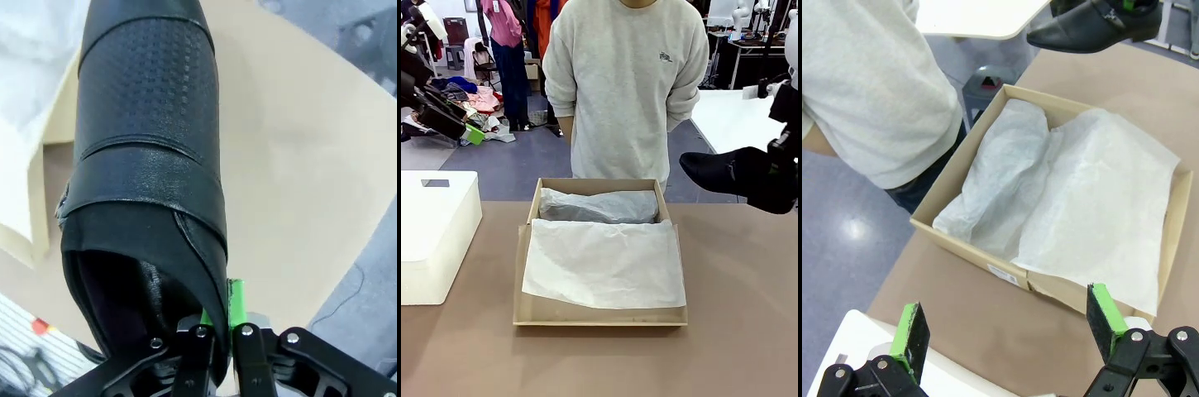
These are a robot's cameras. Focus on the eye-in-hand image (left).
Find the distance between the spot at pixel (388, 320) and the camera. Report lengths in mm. 1401 mm or so.
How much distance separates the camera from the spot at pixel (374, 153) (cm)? Somewhere near 36.4 cm.
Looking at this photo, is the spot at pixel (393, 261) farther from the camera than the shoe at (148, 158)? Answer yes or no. yes
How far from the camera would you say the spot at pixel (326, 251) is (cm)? Its depth is about 40.0 cm.
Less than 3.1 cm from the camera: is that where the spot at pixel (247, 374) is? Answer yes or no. no
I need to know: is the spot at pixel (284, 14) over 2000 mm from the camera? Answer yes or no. no
